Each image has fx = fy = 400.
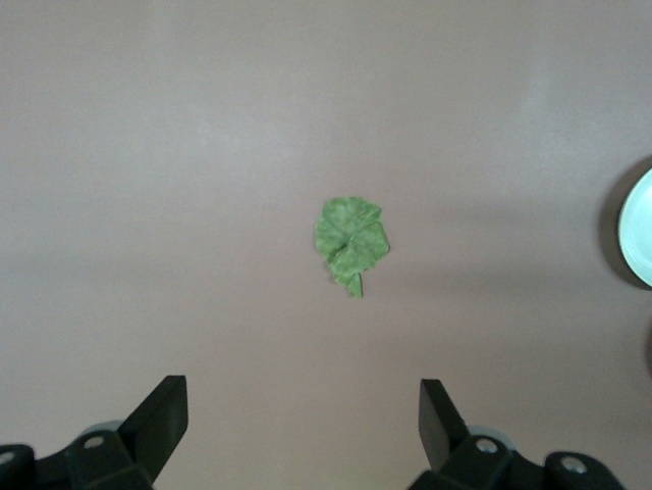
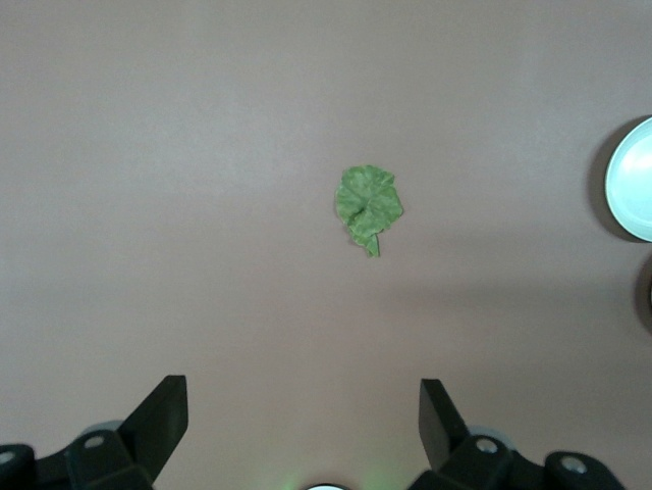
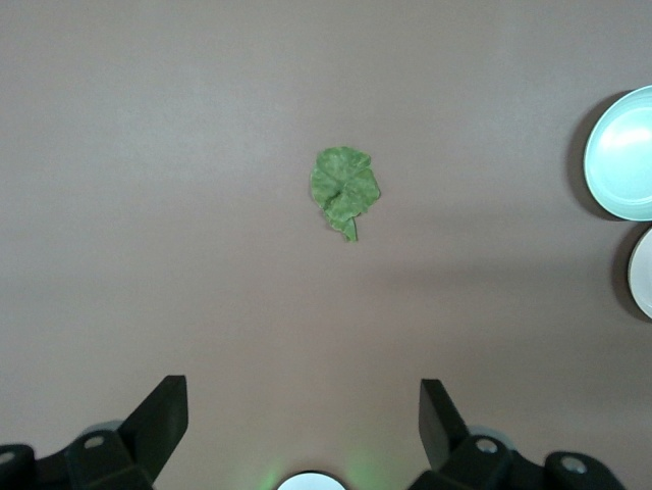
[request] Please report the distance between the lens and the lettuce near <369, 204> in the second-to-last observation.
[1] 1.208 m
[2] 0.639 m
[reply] 2
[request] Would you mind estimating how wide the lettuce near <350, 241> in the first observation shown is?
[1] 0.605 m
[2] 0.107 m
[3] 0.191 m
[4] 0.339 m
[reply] 2
